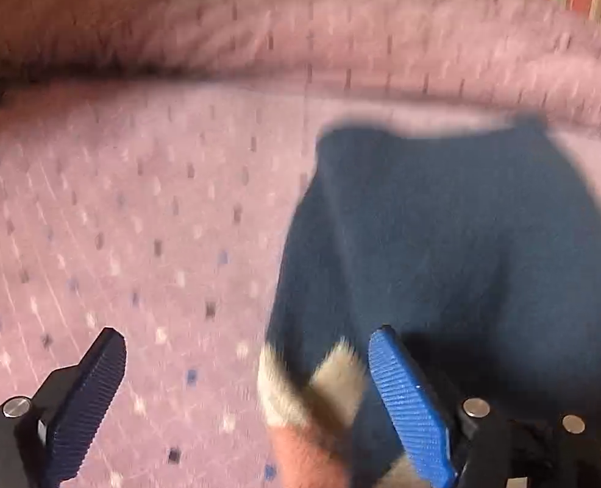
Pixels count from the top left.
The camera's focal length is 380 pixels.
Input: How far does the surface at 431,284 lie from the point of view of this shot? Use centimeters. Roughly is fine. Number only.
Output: 17
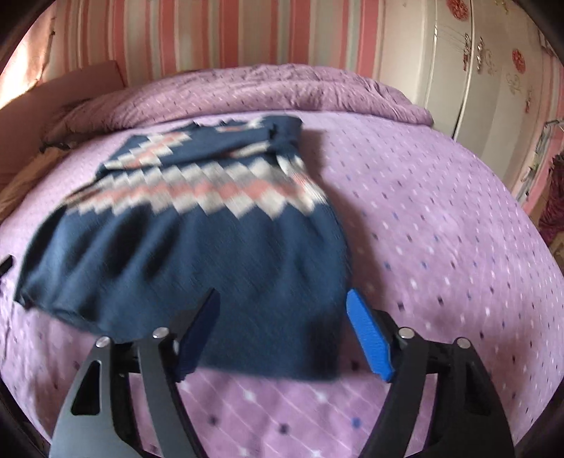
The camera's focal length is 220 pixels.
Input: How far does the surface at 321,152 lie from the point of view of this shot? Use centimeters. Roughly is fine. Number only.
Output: 43
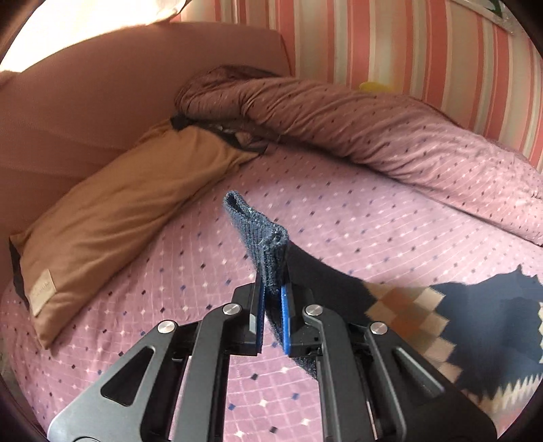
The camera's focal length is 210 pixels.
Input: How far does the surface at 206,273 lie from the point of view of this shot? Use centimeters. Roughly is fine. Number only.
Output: 30
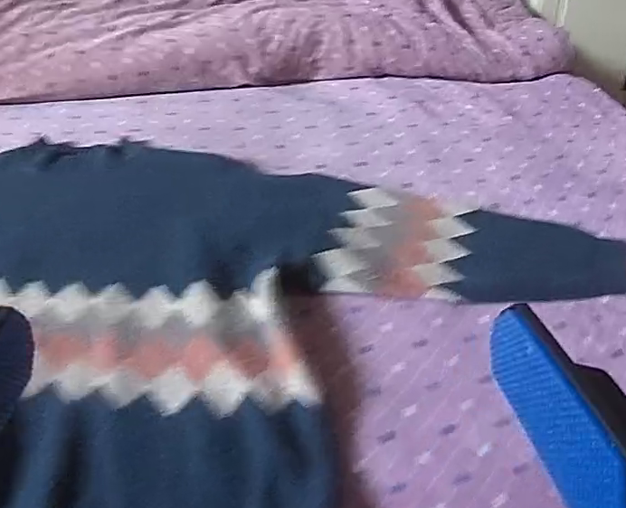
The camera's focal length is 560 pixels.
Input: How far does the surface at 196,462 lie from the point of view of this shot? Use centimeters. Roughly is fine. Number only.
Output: 40
